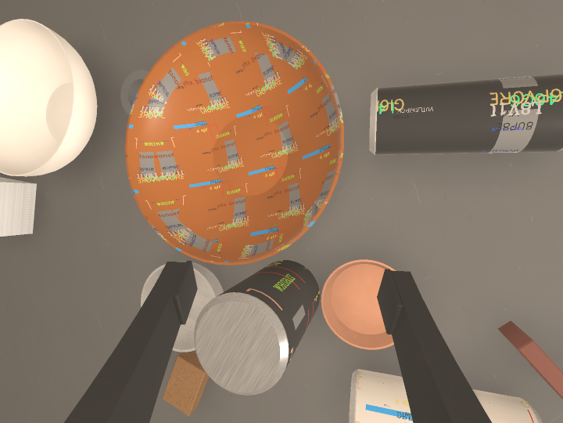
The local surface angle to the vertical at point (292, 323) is 0°.
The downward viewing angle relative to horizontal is 73°.
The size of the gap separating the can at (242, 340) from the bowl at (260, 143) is 1.0 centimeters.
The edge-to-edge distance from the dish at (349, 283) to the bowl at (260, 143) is 5.1 centimeters.
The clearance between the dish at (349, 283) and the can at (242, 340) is 0.4 centimeters.
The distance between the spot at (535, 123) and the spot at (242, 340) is 23.7 centimeters.
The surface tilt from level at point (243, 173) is 0°.
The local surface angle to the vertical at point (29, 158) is 42°.
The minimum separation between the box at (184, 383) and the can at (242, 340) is 8.9 centimeters.
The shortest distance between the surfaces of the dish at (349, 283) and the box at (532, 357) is 6.7 centimeters.
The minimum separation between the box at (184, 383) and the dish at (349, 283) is 14.4 centimeters.
